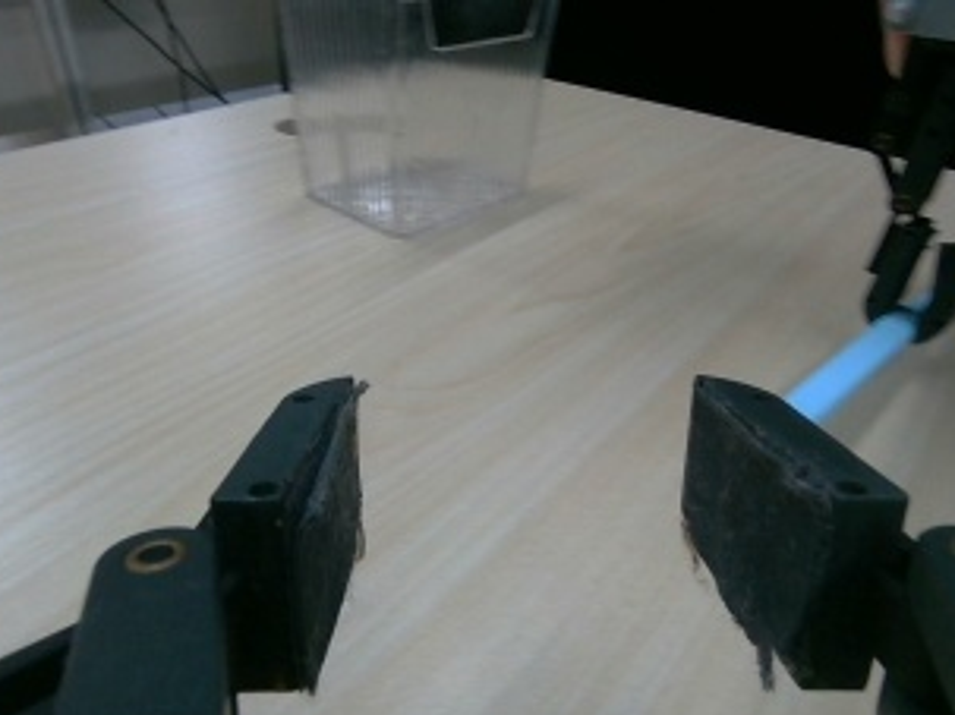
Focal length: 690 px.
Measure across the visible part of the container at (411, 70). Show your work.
Physical size ≈ 12.1 cm
Edges: (294, 118), (534, 118)
Apparent size = 534 − 294 = 240 px
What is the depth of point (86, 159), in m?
0.41
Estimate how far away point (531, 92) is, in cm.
34.7
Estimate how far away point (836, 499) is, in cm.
6.7
